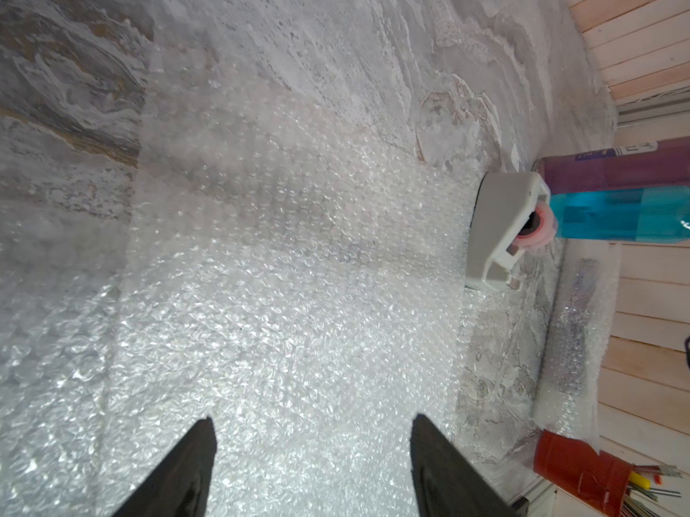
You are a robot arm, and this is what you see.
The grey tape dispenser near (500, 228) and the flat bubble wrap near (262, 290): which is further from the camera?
grey tape dispenser
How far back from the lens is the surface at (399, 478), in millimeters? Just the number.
296
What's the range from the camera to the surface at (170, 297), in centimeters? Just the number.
14.4
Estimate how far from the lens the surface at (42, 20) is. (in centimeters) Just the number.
10.4
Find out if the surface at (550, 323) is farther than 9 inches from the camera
yes
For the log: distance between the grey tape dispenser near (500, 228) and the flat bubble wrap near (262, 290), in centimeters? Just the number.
24.9
